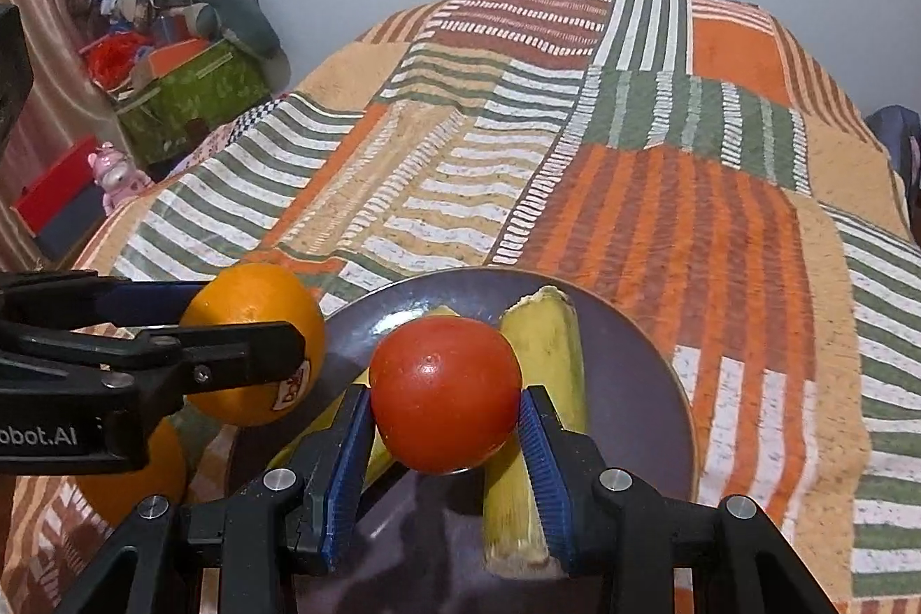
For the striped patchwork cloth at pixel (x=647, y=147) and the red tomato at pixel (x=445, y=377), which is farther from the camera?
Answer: striped patchwork cloth
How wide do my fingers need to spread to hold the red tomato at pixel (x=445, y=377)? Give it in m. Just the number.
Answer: 0.040
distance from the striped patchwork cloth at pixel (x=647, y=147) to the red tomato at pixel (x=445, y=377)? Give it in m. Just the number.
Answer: 0.279
